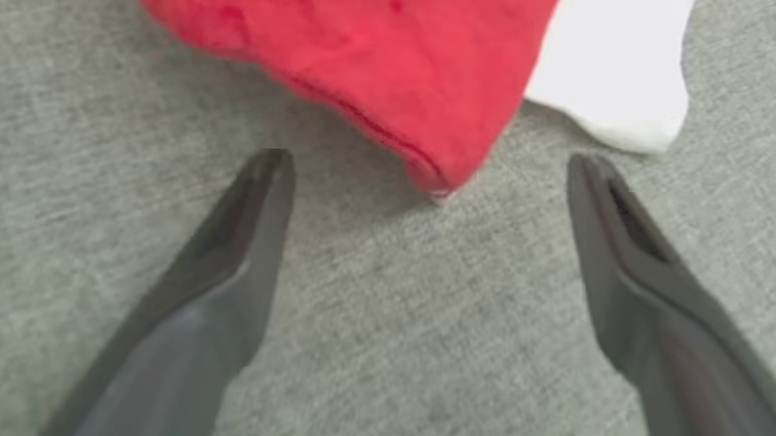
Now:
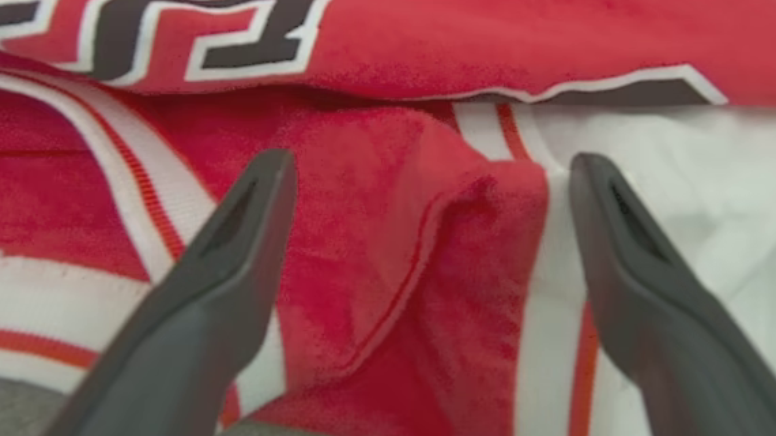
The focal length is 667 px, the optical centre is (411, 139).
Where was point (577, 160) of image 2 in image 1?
on the gripper
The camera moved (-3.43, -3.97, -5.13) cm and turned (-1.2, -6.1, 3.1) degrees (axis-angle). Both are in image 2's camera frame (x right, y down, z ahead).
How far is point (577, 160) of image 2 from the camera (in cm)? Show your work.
In image 1: it moves with the camera, so can't triangulate
Depth ≈ 10.0 cm
